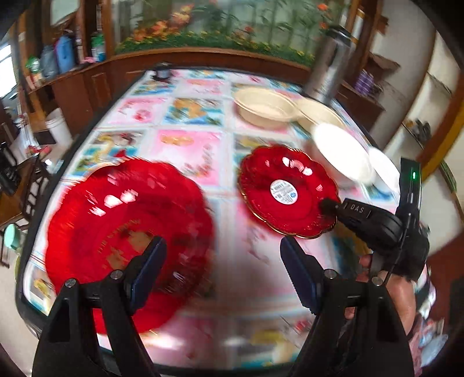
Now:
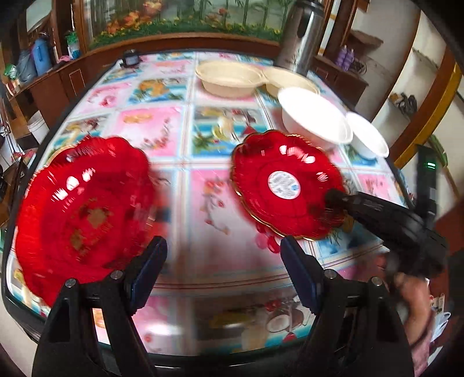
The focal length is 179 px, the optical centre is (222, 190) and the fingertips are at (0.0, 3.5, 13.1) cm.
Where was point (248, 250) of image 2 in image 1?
[284, 277]
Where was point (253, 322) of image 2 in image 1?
[284, 339]
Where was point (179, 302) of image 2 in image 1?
[222, 323]
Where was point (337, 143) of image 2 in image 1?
[359, 180]
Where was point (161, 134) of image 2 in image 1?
[203, 161]
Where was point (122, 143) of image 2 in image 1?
[170, 170]
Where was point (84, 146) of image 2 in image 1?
[127, 167]
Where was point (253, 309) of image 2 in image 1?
[286, 328]
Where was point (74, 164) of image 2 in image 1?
[115, 184]
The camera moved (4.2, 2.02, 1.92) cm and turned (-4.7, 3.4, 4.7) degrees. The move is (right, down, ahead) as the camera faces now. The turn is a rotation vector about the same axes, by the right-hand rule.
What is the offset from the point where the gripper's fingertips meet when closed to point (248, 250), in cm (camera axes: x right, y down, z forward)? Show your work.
In image 1: (284, 277)
Lens distortion: too large to triangulate
Depth ~ 17.7 cm
Right of the camera ~ 2.6 cm
Down from the camera ~ 6.3 cm
Offset = (right, down, depth) - fingertips = (2.6, 6.3, 17.7) - (0.0, 3.5, 13.1) = (2.6, 2.8, 4.6) cm
If I closed now, would that point be between the fingertips? no
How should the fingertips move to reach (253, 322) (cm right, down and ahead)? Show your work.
In image 1: (284, 339)
Lens distortion: too large to triangulate
Depth ~ 13.3 cm
Right of the camera ~ 2.8 cm
Down from the camera ~ 12.5 cm
Offset = (right, down, depth) - fingertips = (2.8, 12.5, 13.3) - (0.0, 3.5, 13.1) = (2.8, 9.0, 0.2) cm
If I closed now, would that point be between the fingertips? no
